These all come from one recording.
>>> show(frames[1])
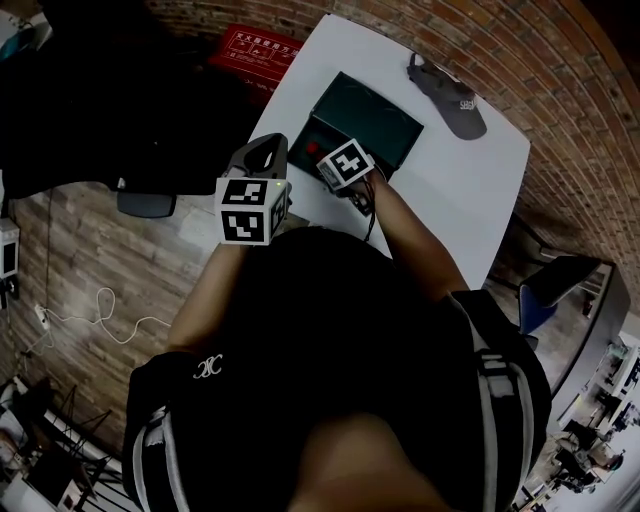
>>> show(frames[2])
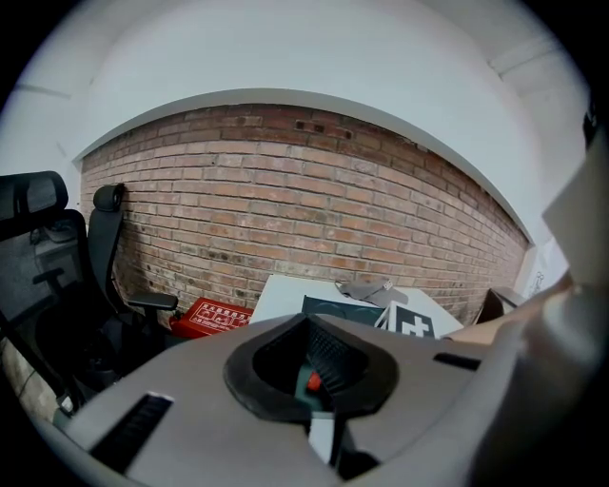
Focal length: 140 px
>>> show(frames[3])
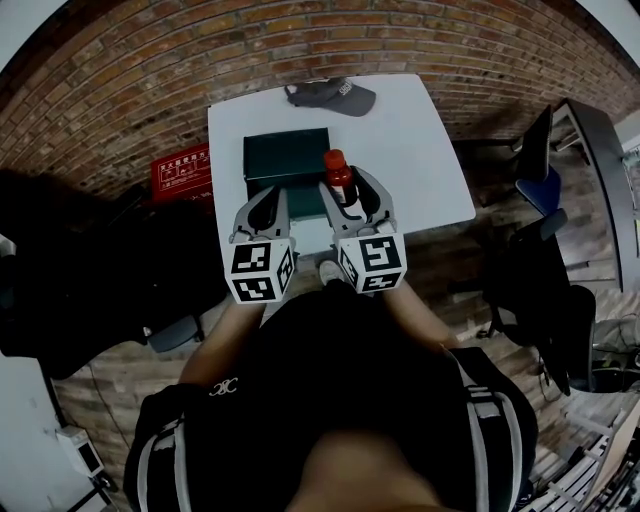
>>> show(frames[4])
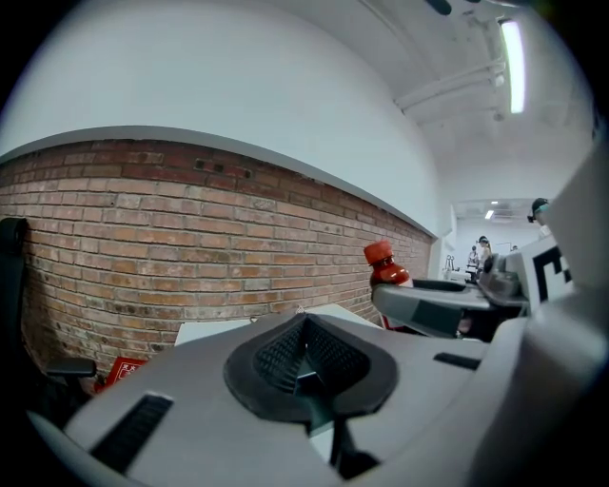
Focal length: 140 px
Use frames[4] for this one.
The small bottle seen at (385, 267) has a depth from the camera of 13.2 cm.
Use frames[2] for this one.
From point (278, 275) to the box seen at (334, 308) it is 33.3 cm.
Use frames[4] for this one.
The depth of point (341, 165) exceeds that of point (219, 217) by 13.1 cm.
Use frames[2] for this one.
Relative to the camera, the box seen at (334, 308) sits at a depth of 34.6 cm.
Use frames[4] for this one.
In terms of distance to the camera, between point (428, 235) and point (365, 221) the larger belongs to point (428, 235).
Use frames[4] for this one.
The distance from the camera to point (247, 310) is 57.4 cm.
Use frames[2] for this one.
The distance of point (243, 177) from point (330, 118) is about 42.5 cm.
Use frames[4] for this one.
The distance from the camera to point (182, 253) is 43.6 cm.
